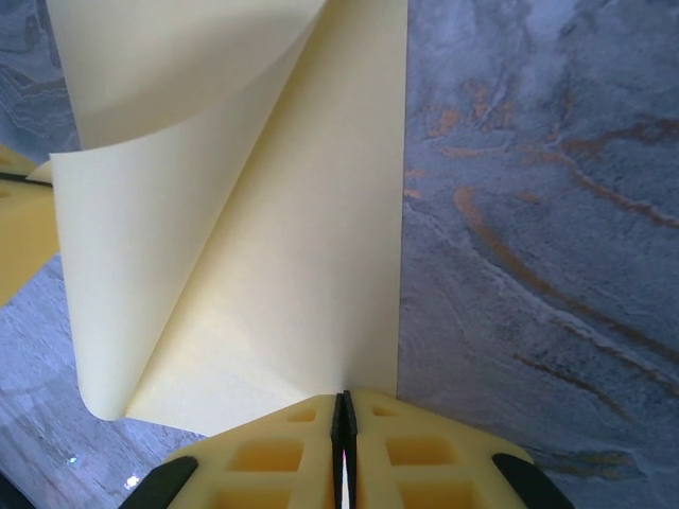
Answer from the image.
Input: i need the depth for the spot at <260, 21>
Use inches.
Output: Its depth is about 2.9 in.
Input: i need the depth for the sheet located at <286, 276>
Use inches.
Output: Its depth is about 3.5 in.
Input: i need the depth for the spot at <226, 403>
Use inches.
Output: Its depth is about 4.6 in.
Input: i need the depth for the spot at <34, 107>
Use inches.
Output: Its depth is about 4.9 in.
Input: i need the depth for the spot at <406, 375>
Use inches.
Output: Its depth is about 3.3 in.
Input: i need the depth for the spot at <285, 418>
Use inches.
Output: Its depth is about 3.0 in.
